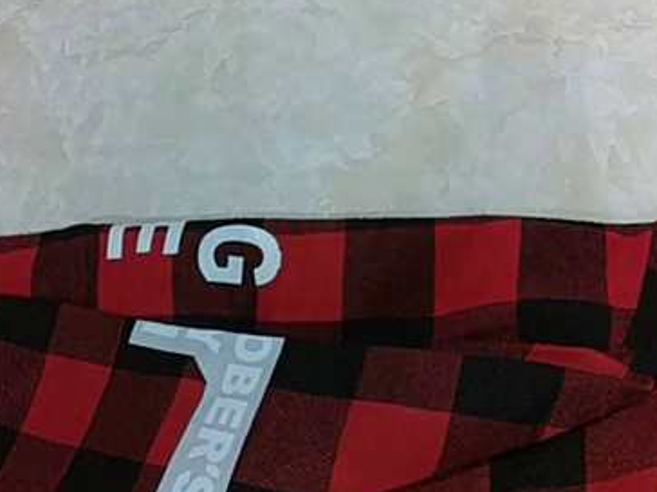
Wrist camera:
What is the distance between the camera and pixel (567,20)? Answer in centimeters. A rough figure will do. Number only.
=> 30
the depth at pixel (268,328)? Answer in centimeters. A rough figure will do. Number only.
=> 25
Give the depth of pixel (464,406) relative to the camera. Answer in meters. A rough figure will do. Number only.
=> 0.21
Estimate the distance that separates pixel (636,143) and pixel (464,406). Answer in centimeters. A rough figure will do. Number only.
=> 16
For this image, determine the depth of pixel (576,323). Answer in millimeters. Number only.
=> 223
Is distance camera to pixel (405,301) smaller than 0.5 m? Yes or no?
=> Yes.
